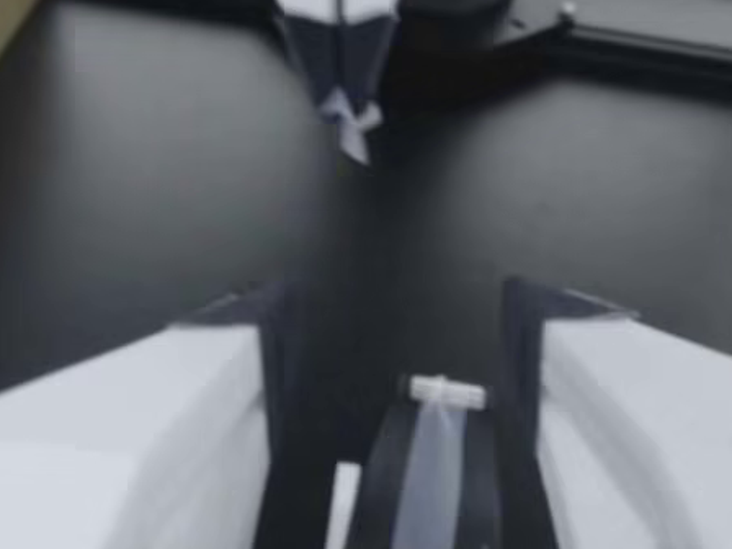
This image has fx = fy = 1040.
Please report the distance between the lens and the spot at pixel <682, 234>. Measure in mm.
approximately 534 mm
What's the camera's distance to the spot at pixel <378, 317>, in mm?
approximately 469 mm
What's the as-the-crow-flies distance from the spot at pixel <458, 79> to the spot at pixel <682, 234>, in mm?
approximately 166 mm
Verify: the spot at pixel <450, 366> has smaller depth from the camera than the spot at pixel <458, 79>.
yes
